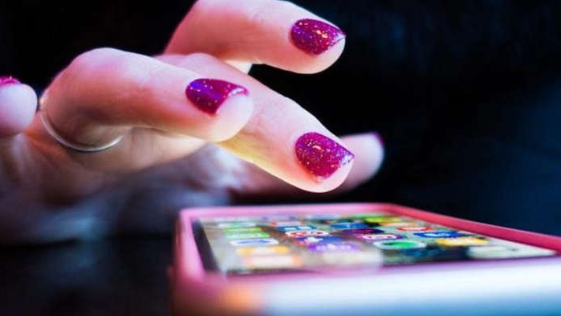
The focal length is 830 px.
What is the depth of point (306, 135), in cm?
16.7
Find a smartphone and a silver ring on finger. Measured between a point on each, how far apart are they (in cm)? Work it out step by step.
Smartphone: pixel (378, 278), depth ≈ 12.3 cm
Silver ring on finger: pixel (65, 140), depth ≈ 20.5 cm
Gap in the image plane ≈ 8.4 cm
Depth gap = 20.5 - 12.3 = 8.2 cm
Straight-line distance = √(gap in the image plane² + depth gap²) = √(8.4² + 8.2²) = 11.7 cm
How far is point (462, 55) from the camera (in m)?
0.307
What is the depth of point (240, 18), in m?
0.193
